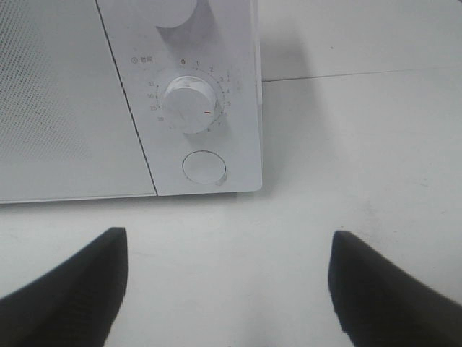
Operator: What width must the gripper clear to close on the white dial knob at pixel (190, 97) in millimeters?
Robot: 36 mm.
